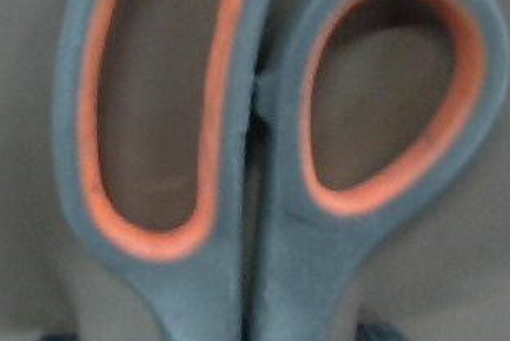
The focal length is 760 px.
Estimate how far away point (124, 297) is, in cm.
14.6
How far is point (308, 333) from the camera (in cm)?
13.8
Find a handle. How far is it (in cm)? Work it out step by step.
Position in the image: (183, 269)
Edges: (54, 141), (242, 158)
Size in the image = √((242 - 54)² + (158 - 141)²) = 189 px
Physical size ≈ 3.4 cm
Distance = focal length × physical size / size in the image = 760 × 3.4 / 189 = 13.7 cm
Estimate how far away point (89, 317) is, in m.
0.146
